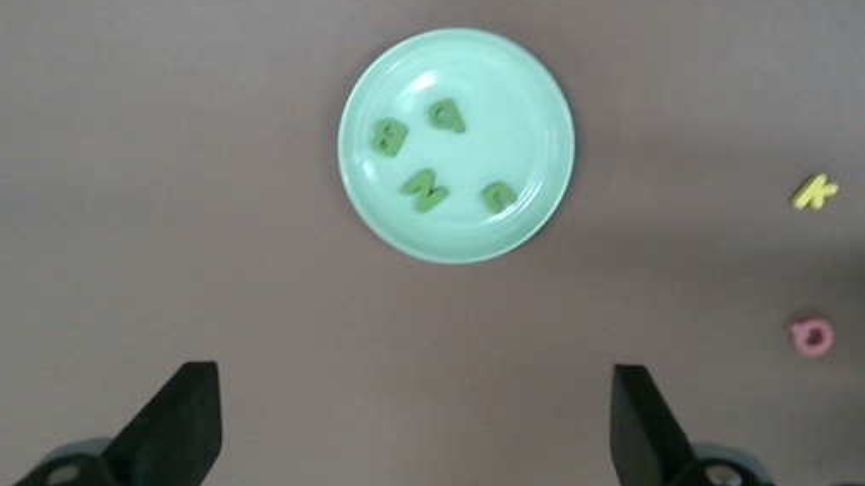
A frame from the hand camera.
Grasp planning: width of the green plate in centimetres? Format: JSON Answer: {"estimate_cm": 20.1}
